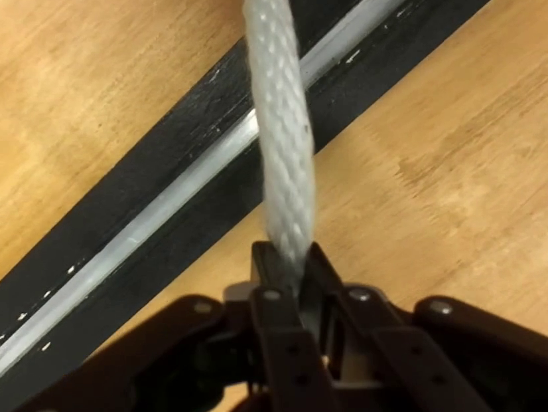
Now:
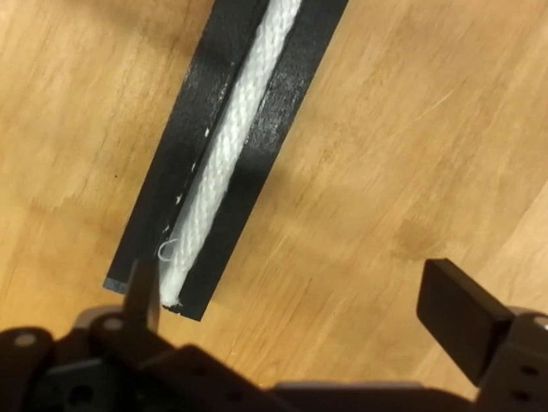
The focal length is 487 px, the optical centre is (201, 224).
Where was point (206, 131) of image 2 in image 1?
[56, 284]
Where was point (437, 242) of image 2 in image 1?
out of view
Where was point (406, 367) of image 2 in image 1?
out of view
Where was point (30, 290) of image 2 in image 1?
out of view
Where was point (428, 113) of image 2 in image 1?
hidden
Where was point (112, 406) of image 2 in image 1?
on the gripper
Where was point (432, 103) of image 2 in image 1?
hidden
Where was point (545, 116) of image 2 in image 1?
hidden
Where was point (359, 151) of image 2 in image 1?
hidden
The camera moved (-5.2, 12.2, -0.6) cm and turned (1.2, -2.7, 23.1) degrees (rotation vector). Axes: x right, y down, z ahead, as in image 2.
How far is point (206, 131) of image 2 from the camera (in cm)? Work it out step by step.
Match in image 1: (56, 284)
Lens distortion: small
Corrected for the turn = (56, 284) rotated by (-1.2, 2.7, -23.1) degrees = (116, 341)
Parallax in y = 341 - 131 = 210 px
Pixels from centre = 341 - 224 = 117 px
Depth = (focal length · move down - pixels from centre · move ahead) / parallax = (487 · 12.2 - 117 · (-0.6)) / 210 = (5941.4 - (-70.2)) / 210 = 6011.6 / 210 = 28.6 cm
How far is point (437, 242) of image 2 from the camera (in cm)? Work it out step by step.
Match in image 1: out of view, so can't triangulate
Estimated depth ≈ 36.3 cm
